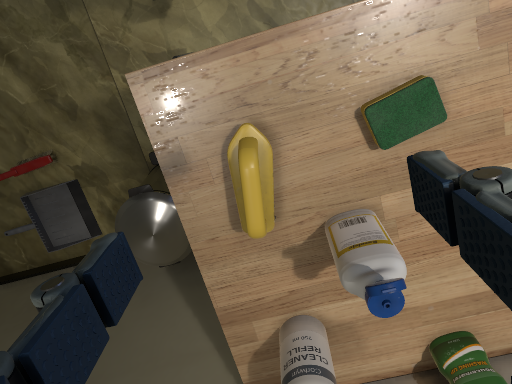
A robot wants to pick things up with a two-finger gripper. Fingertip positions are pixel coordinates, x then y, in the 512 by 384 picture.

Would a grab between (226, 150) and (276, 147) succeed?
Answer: No

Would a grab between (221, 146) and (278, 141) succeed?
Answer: No

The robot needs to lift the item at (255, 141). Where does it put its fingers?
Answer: [[226, 192], [279, 188]]

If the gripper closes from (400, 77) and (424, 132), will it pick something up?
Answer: Yes

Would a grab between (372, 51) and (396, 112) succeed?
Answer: No

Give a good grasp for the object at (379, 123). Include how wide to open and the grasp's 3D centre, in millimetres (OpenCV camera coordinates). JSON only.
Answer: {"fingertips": [[388, 82], [412, 139]], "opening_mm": 88, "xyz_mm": [199, -110, 574]}

